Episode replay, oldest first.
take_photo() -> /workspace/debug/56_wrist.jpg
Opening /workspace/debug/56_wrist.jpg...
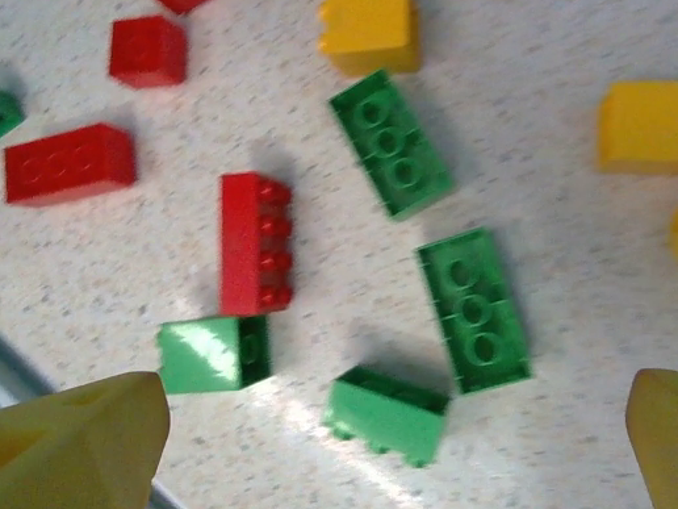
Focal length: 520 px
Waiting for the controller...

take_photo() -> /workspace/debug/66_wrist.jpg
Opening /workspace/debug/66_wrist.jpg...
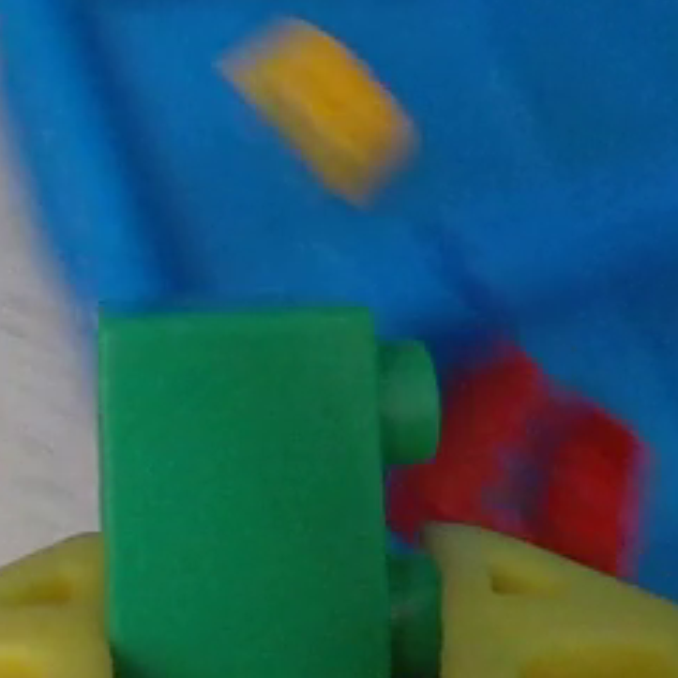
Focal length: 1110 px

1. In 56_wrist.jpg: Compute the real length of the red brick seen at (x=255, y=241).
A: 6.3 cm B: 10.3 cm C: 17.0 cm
A
